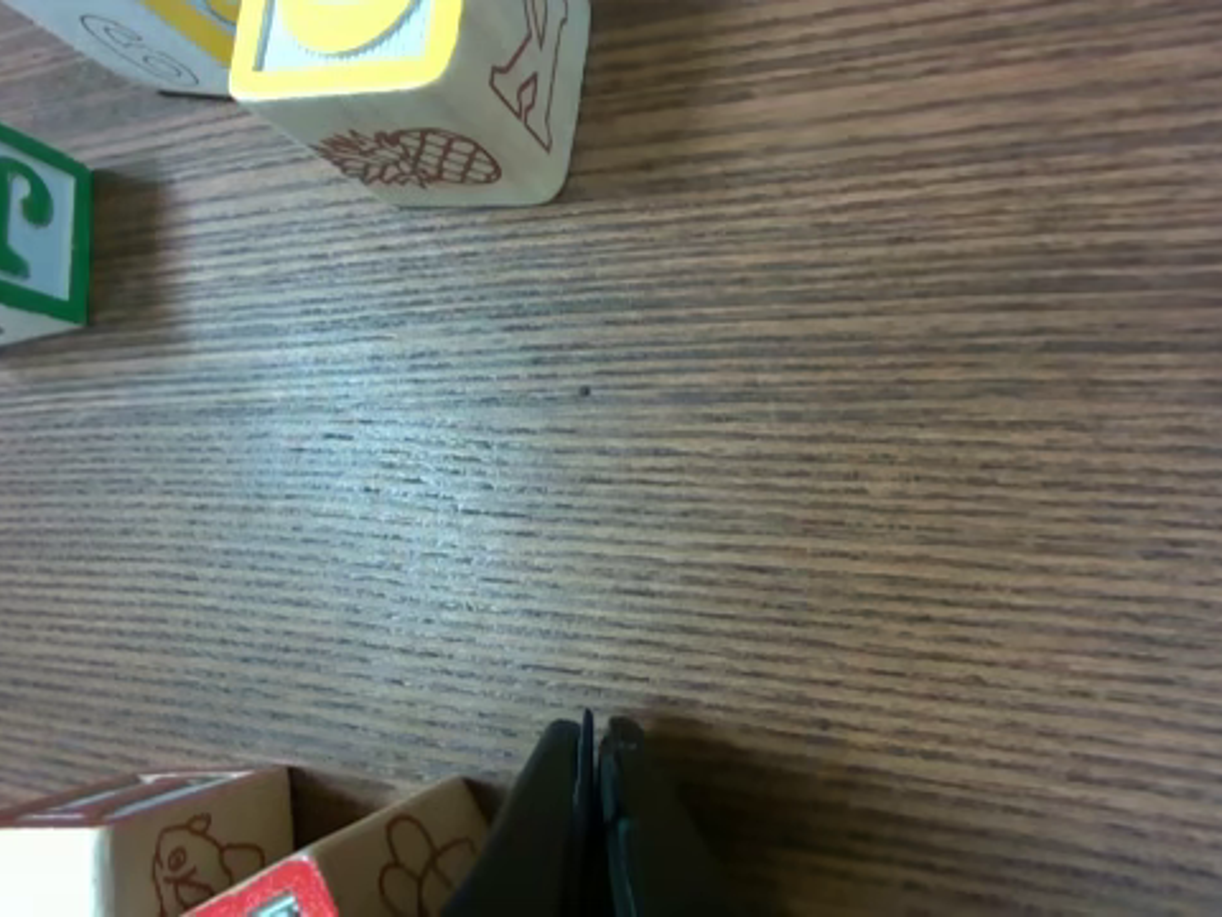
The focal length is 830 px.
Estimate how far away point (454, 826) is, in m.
0.10
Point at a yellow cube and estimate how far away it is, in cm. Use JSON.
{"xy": [388, 75], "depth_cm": 8.6}
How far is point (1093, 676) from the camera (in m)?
0.08
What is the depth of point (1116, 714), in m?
0.08
